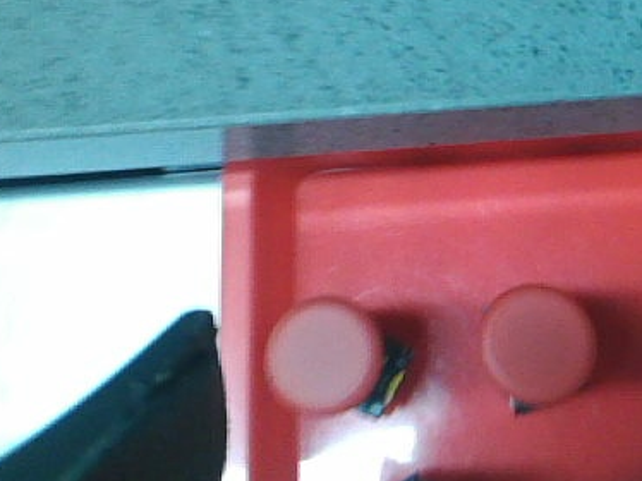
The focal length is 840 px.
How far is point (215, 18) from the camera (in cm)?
28.8
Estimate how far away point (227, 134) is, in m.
0.29
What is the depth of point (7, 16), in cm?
29.2
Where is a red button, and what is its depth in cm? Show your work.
Location: (325, 351)
Opposite edges: (266, 355), (381, 355)
Size in pixels = 381 − 266 = 115 px
Real size ≈ 3.7 cm
Distance from the camera = focal length × real size / size in pixels = 840 × 3.7 / 115 = 27.0 cm
